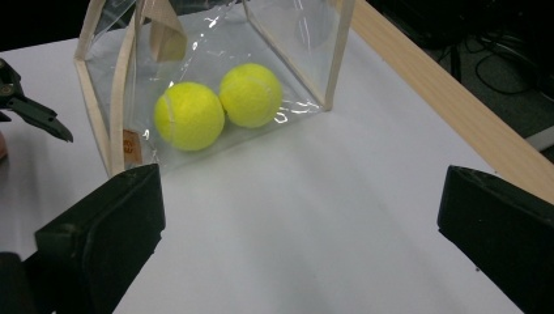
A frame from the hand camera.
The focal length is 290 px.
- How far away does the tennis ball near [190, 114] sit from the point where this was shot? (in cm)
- The camera is 25.2 centimeters from the tennis ball near [190, 114].
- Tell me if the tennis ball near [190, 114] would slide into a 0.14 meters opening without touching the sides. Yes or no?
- Yes.
